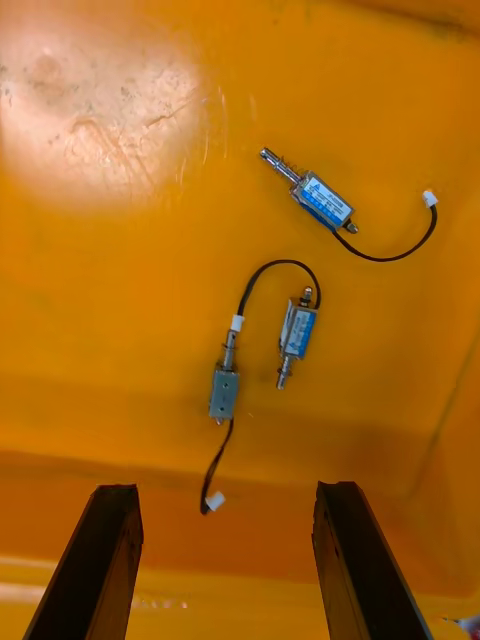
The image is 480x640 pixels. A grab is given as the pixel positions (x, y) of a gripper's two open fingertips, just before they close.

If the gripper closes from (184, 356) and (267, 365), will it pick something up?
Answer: Yes

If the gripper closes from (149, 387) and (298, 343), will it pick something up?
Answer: No

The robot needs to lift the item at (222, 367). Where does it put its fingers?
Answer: [[195, 359], [257, 366]]

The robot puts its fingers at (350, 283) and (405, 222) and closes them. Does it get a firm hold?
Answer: No

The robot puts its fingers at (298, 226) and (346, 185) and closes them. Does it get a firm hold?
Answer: Yes

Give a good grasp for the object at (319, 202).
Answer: [[301, 236], [351, 180]]

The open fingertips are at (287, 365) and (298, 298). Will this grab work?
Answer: No

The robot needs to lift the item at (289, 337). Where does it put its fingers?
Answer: [[261, 331], [319, 343]]

